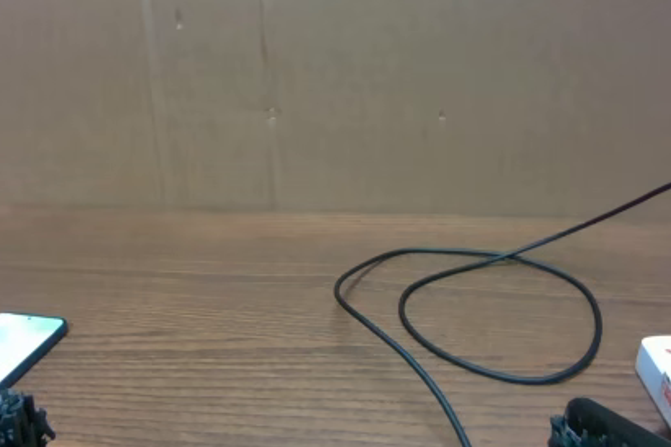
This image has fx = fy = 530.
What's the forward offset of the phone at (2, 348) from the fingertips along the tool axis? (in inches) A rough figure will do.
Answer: 10 inches ahead.
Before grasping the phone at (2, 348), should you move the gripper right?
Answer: no
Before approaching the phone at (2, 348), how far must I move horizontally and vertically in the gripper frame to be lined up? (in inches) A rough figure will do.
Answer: Move the gripper 9 inches to the left and 7 inches down.
